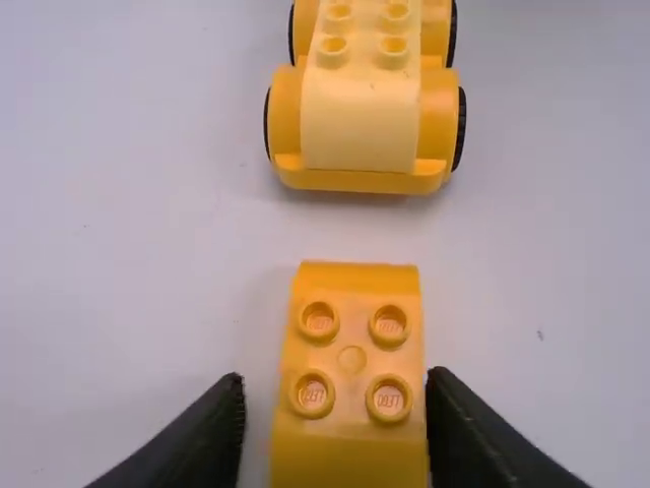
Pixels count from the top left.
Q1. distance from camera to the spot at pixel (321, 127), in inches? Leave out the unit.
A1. 4.3

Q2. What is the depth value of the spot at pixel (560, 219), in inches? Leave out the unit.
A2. 5.0

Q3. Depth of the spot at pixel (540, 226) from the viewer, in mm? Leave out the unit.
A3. 125

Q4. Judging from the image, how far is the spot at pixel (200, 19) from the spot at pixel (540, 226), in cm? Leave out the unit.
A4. 18.2

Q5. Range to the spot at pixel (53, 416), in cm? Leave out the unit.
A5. 10.6

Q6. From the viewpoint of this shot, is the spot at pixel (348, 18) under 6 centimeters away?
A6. No.

